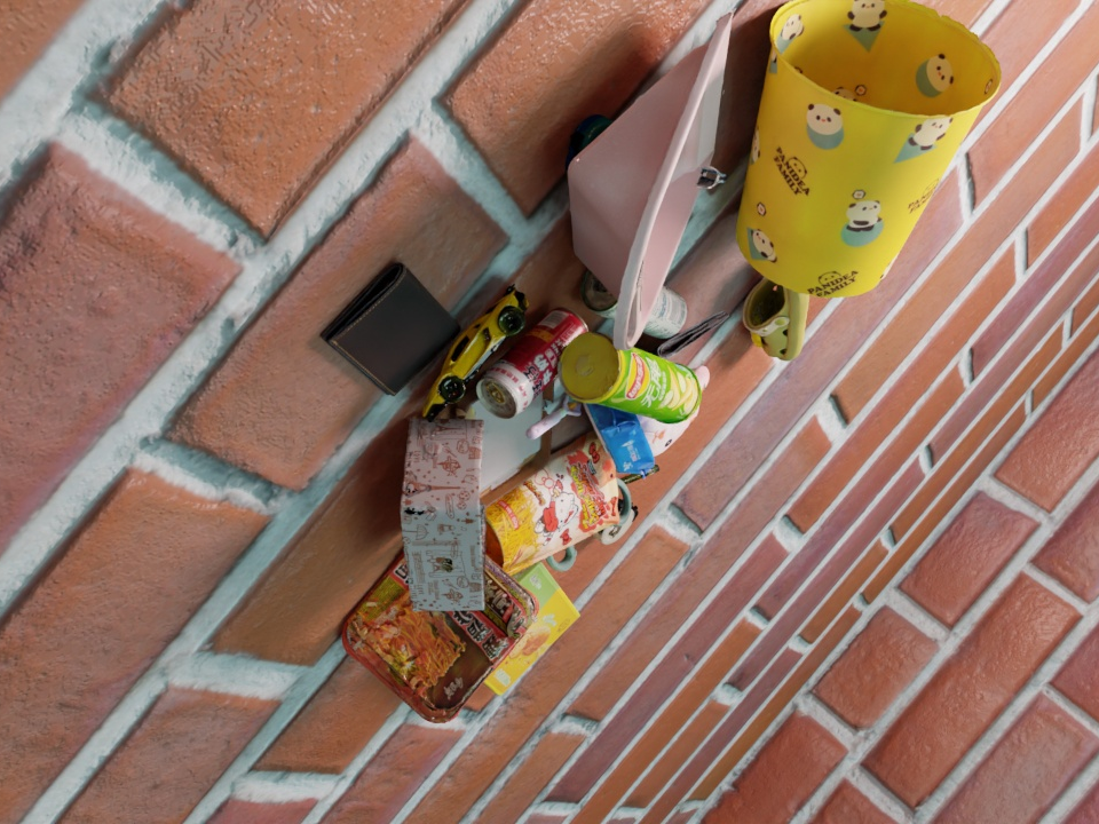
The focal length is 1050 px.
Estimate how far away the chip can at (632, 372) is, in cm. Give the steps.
Opposite edges: (560, 360), (702, 395)
Real span across the line of sight ~ 15.5 cm
Apparent span = sqrt((702 - 560)**2 + (395 - 360)**2) = 146 px
Distance = focal length * real span / apparent span = 1050 * 15.5 / 146 = 111.5 cm
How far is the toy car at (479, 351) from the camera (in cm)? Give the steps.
Opposite edges: (525, 294), (422, 413)
Real span across the line of sight ~ 15.0 cm
Apparent span = sqrt((525 - 422)**2 + (413 - 294)**2) = 157 px
Distance = focal length * real span / apparent span = 1050 * 15.0 / 157 = 100.3 cm
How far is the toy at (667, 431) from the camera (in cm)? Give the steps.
Opposite edges: (643, 432), (710, 374)
Real span across the line of sight ~ 11.5 cm
Apparent span = sqrt((710 - 643)**2 + (432 - 374)**2) = 89 px
Distance = focal length * real span / apparent span = 1050 * 11.5 / 89 = 135.7 cm
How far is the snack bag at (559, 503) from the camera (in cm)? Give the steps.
Opposite edges: (486, 550), (616, 473)
Real span across the line of sight ~ 18.2 cm
Apparent span = sqrt((616 - 486)**2 + (550 - 473)**2) = 151 px
Distance = focal length * real span / apparent span = 1050 * 18.2 / 151 = 126.6 cm
